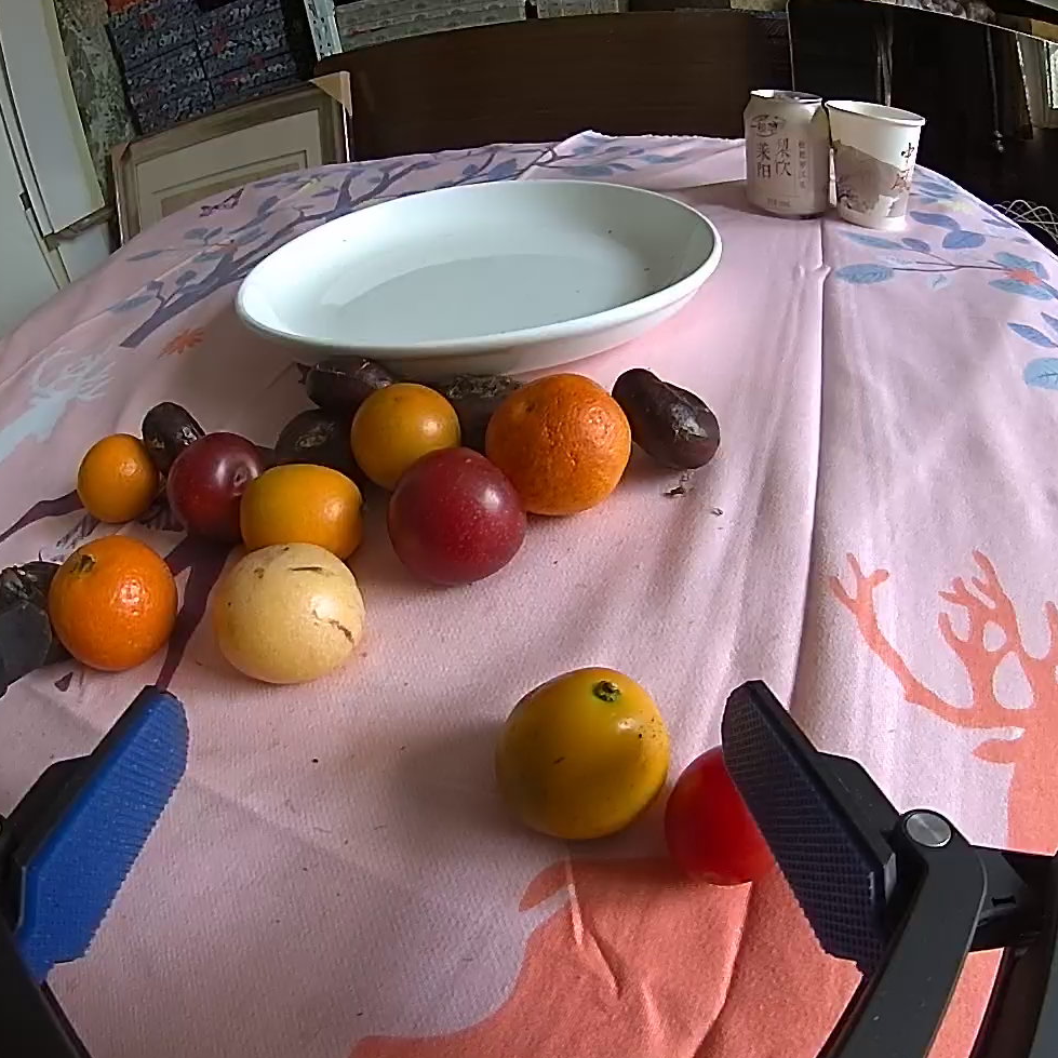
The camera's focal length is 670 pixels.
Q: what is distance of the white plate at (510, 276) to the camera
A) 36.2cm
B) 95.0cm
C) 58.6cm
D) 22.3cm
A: A
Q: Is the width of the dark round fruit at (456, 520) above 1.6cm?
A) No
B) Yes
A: B
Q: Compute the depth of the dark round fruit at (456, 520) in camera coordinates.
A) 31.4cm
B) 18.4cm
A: B
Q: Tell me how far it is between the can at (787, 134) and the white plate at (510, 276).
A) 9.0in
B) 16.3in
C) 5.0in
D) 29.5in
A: A
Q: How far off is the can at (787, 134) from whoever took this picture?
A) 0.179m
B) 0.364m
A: B
